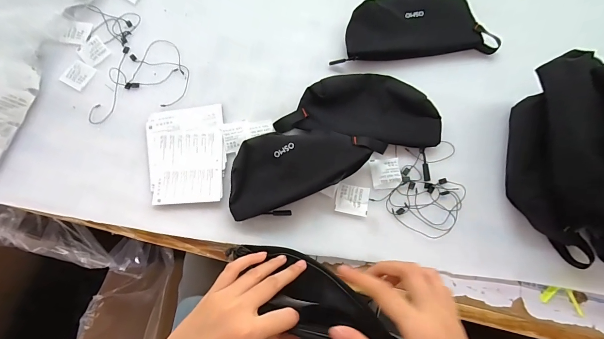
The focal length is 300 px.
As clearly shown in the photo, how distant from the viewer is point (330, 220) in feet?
1.266

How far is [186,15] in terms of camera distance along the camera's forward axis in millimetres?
483

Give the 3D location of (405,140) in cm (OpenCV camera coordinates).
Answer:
(14.2, -4.0, 40.9)

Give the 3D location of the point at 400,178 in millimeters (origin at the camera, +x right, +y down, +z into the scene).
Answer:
(131, 12, 396)

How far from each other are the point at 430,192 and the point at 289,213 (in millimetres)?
187

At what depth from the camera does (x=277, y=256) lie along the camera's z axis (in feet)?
1.074

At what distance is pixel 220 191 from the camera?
395 mm

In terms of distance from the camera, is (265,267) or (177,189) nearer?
(265,267)

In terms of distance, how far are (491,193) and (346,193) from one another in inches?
7.30

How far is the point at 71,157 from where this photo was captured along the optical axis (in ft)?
1.408

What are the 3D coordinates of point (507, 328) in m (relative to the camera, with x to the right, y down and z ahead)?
(0.247, 0.192, 0.360)

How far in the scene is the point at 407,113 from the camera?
1.344 feet

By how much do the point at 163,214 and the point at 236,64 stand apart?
246 mm

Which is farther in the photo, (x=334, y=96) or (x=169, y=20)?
(x=169, y=20)

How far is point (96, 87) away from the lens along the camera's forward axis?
45.0cm

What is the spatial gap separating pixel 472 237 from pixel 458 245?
0.071ft

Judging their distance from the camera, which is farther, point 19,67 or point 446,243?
point 19,67

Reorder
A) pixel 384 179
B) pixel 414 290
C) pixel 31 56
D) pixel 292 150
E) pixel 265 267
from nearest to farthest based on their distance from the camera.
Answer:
pixel 414 290
pixel 265 267
pixel 292 150
pixel 384 179
pixel 31 56

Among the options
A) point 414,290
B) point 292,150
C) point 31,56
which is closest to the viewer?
point 414,290

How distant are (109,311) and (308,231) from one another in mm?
442

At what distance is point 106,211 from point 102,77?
8.09 inches

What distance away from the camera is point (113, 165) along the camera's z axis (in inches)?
16.45

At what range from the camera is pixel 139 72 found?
1.502 ft
